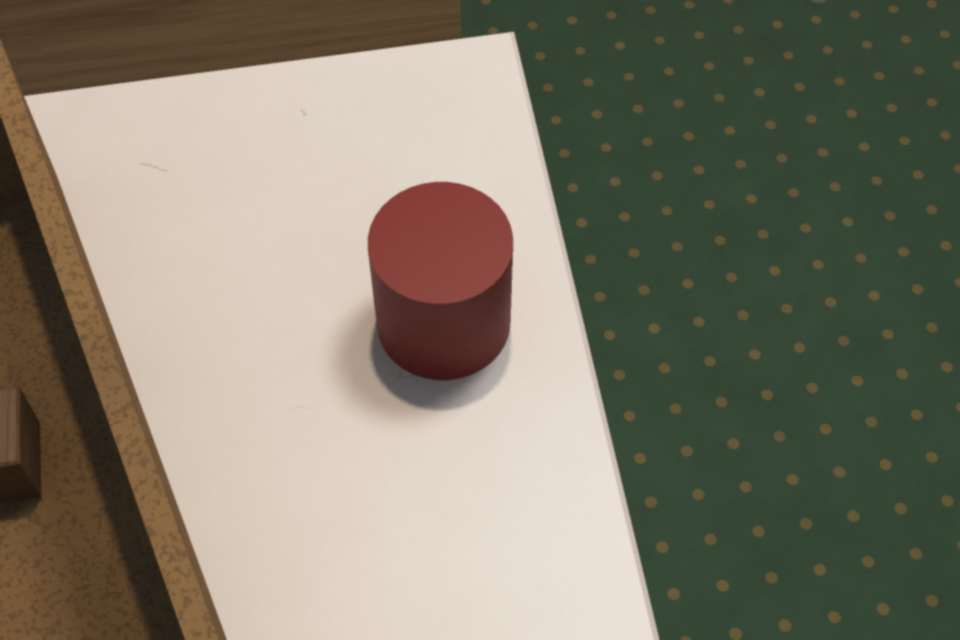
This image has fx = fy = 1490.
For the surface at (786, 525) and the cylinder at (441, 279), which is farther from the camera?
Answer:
surface at (786, 525)
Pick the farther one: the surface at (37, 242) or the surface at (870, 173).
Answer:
surface at (870, 173)
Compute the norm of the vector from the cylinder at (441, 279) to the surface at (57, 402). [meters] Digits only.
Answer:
0.135
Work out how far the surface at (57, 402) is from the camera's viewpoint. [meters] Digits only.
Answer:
0.483
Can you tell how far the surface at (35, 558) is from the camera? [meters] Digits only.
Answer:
0.456
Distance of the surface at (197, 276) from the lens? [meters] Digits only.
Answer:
0.511
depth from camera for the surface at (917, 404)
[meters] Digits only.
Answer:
1.386
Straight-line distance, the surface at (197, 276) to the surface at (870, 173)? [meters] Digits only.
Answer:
1.131
